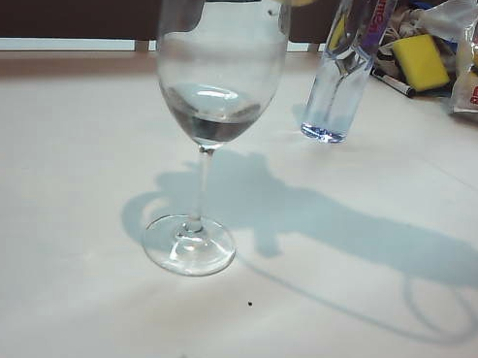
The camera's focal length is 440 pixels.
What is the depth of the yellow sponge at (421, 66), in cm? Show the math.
Real size ≈ 10.2 cm
Opposite edges: (410, 37), (430, 88)
Size in pixels = √((430 − 410)² + (88 − 37)²) = 55 px
Depth = focal length × real size / size in pixels = 440 × 10.2 / 55 = 81.6 cm
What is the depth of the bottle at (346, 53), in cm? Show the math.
Real size ≈ 5.8 cm
Opposite edges: (324, 46), (372, 62)
Size in pixels = √((372 − 324)² + (62 − 46)²) = 51 px
Depth = focal length × real size / size in pixels = 440 × 5.8 / 51 = 50.0 cm
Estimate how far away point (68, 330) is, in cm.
26.2
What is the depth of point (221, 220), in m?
0.382
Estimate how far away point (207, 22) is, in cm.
22.9
